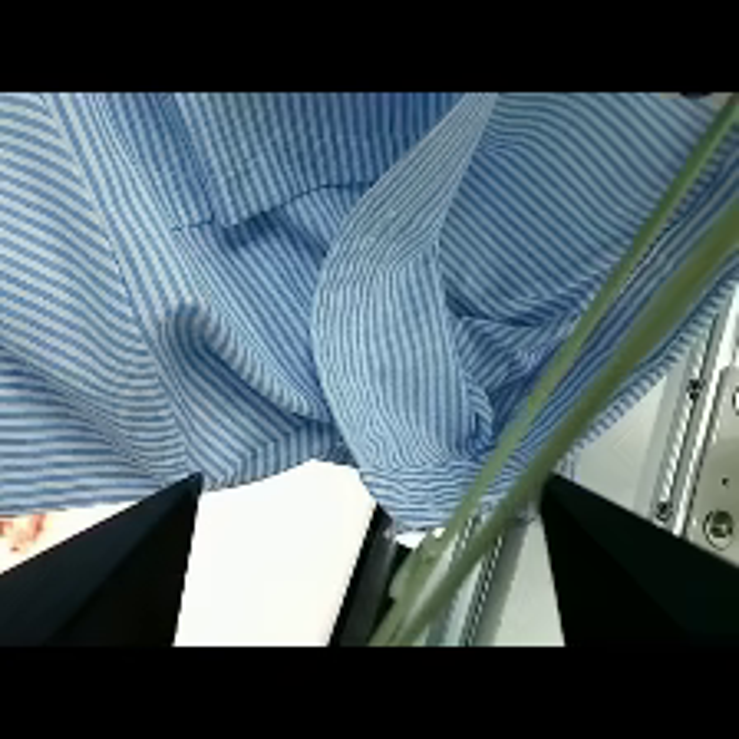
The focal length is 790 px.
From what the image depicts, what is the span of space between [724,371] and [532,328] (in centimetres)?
15.1

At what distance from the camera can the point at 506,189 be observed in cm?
30.4

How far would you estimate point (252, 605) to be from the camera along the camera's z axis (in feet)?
1.03

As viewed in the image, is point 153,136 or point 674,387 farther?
point 674,387

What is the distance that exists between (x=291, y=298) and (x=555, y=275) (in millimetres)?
103

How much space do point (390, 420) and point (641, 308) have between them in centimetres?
10.4

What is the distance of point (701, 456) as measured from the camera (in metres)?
0.40

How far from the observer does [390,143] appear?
29.6 cm

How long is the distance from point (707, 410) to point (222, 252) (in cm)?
26.4

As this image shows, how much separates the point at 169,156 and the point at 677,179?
0.18m

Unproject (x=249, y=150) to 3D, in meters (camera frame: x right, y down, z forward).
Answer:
(-0.034, -0.084, 0.285)

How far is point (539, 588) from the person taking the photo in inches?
14.82

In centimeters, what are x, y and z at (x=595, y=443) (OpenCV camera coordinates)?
(12.5, 3.1, 39.5)

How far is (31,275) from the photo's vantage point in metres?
0.25

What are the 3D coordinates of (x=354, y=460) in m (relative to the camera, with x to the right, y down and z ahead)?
(0.004, 0.029, 0.295)

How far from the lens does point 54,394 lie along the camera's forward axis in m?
0.27

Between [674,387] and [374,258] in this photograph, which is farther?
[674,387]

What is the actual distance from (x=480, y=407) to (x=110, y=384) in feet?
0.47

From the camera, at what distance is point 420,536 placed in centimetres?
35.0

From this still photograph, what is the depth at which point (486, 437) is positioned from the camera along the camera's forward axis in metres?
0.32
